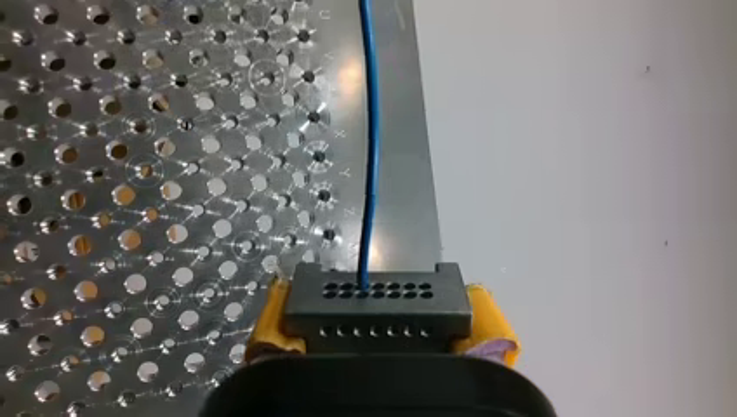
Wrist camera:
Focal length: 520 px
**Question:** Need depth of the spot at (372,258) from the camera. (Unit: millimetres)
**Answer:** Around 271 mm.

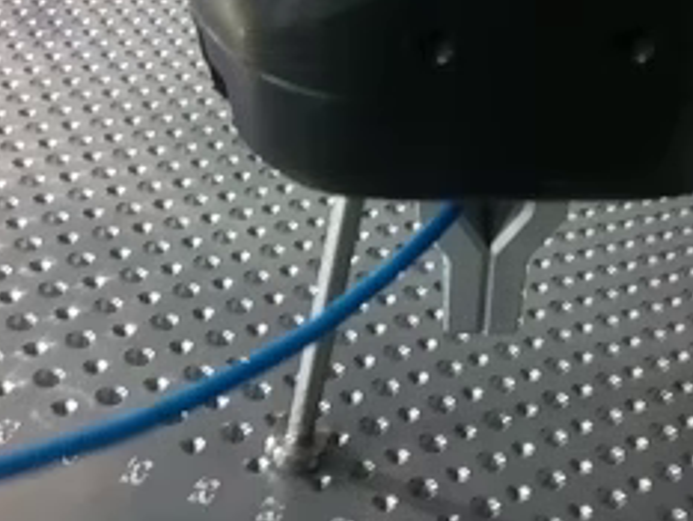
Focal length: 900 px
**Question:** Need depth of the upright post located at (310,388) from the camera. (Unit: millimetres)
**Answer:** Around 261 mm.

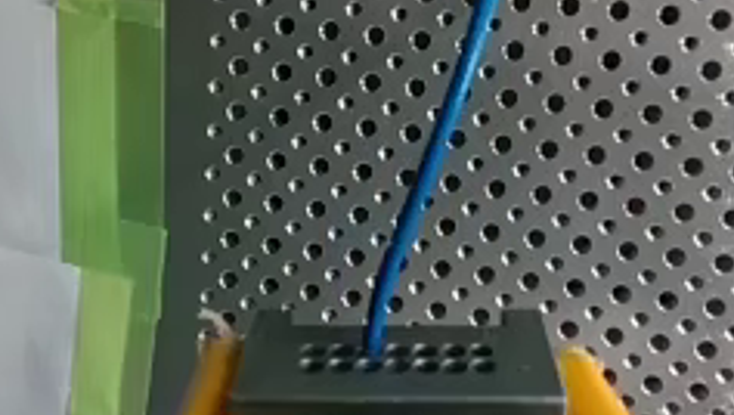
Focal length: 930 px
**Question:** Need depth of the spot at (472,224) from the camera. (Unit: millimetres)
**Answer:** Around 416 mm.

